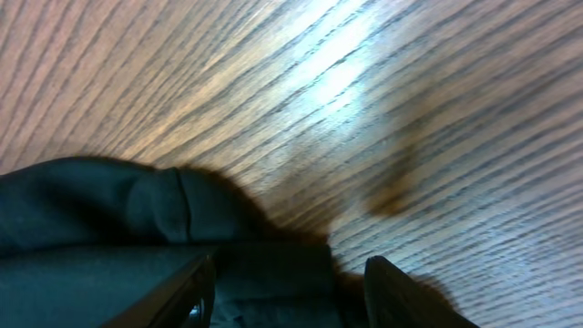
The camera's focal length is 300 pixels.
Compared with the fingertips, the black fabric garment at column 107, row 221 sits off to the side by 9.1 centimetres left.
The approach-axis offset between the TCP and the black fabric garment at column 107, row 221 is 4.9 centimetres.
